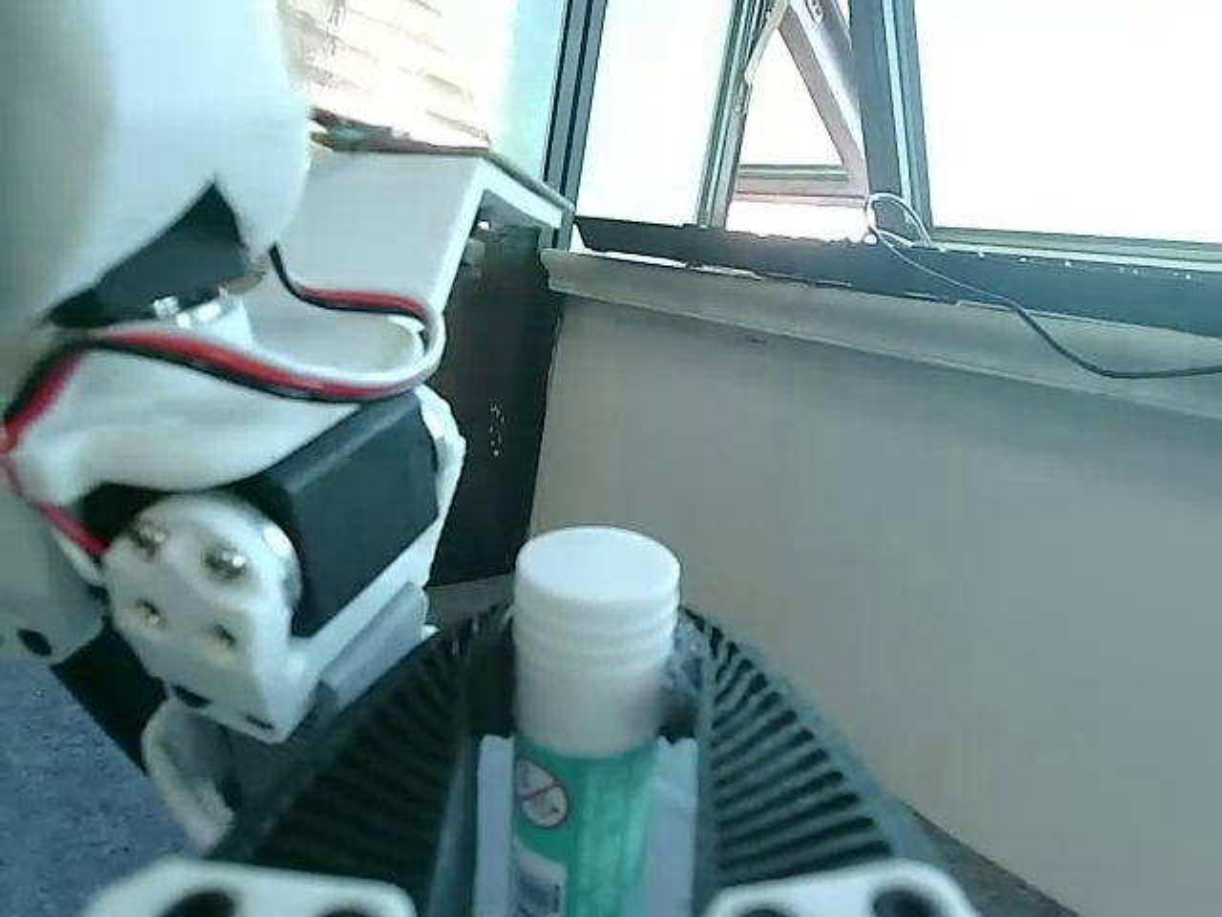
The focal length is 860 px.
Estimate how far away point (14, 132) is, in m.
0.09
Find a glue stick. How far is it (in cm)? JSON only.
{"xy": [596, 591], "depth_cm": 10.9}
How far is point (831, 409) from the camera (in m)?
0.52
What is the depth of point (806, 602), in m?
0.54
